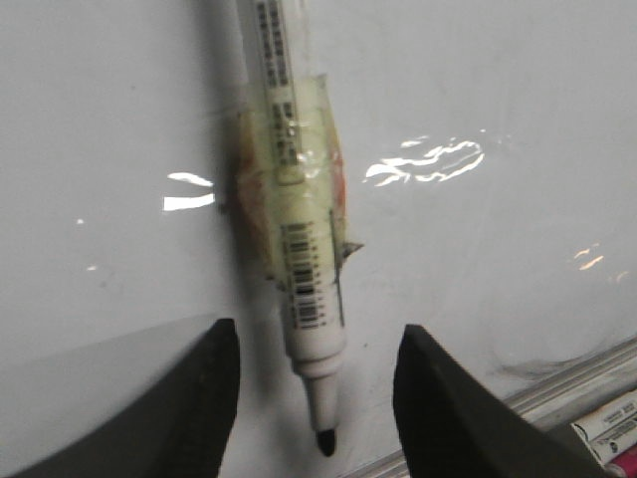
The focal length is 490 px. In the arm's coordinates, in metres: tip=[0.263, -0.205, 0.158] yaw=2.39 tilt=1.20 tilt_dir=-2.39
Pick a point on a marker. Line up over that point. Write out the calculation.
Marker: pixel (291, 176)
Spot straight below the gripper: (317, 358)
Error right in the image ≈ -0.014 m
Error up in the image ≈ 0.024 m
Image right, in the arm's axes = (cos(yaw), sin(yaw)) = (cos(2.39), sin(2.39)) = (-0.731, 0.683)
Image up, in the arm's axes = (-sin(yaw), cos(yaw)) = (-0.683, -0.731)
Move = error right × image right + error up × image up = -0.014 × (-0.731, 0.683) + 0.024 × (-0.683, -0.731) = (-0.006, -0.027) m
Target = tip + move = (0.263, -0.205) + (-0.006, -0.027) = (0.257, -0.232) m
Distance to move = √((-0.006)² + (-0.027)²) = 0.028 m
Lined up already (within 0.02 m)? 0.028 ≥ 0.02, so no
